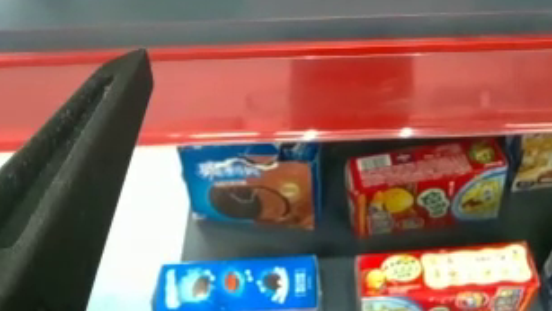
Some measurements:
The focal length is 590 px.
In camera coordinates, point (358, 90) has a depth of 0.213 metres.
The distance between the lens and point (475, 236) is 0.537 metres.
Of point (200, 49) and point (96, 119), the one nearer the lens is point (96, 119).
Between point (452, 160) and point (466, 45), the one closer to the camera is point (466, 45).
Along the camera's viewing axis, point (24, 56) is 0.213 metres out.
The actual distance between point (24, 56) and point (466, 45) is close to 0.157 metres.
